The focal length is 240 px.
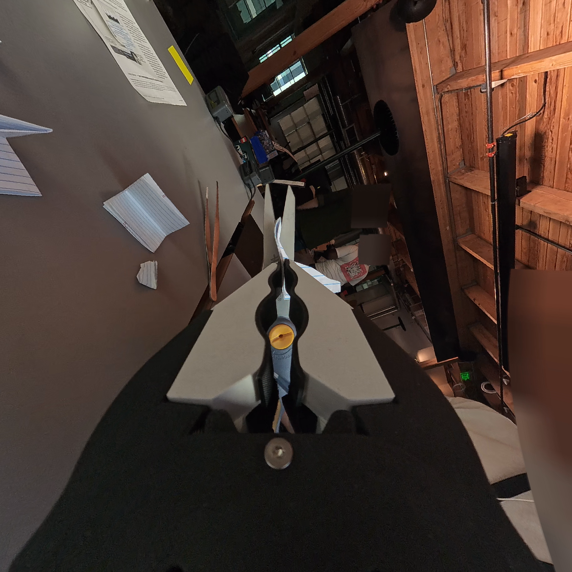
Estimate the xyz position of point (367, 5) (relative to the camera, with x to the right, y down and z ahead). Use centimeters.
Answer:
(98.0, -338.7, 289.8)

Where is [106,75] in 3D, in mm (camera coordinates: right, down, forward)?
(-246, -287, 328)

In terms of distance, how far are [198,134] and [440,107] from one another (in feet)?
14.242

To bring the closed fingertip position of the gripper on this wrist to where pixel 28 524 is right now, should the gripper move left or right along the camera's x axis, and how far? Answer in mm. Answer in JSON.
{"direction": "left", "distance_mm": 131}

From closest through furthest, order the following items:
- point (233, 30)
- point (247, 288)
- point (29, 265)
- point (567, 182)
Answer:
point (247, 288)
point (29, 265)
point (567, 182)
point (233, 30)

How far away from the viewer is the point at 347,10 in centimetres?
292.0

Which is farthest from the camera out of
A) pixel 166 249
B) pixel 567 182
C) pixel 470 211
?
pixel 470 211

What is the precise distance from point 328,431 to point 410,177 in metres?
4.794

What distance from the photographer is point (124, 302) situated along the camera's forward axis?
22.1 cm

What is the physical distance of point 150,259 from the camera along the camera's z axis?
0.893 ft

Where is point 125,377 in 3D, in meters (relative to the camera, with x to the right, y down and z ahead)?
(-0.131, 0.074, 0.196)

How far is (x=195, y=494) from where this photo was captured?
0.045 m

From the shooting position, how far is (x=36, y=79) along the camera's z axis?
9.04 inches

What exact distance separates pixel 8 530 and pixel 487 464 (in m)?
0.471

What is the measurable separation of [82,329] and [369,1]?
178.17 inches

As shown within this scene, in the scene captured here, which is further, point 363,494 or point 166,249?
point 166,249

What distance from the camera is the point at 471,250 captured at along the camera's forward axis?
411.7 cm

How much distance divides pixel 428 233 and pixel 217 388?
529.9 centimetres

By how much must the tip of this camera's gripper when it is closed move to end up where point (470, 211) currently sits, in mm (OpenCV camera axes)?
(3241, -1289, 4054)

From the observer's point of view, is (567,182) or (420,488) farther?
(567,182)

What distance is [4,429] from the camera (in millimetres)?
128

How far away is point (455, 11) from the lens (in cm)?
282.5

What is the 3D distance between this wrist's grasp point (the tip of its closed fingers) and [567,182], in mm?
3720

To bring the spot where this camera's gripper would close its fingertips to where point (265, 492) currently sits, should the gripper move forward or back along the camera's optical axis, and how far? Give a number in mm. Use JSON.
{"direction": "back", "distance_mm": 108}

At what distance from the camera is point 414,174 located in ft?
12.975

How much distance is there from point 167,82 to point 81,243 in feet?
1.695

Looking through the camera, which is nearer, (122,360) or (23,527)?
(23,527)
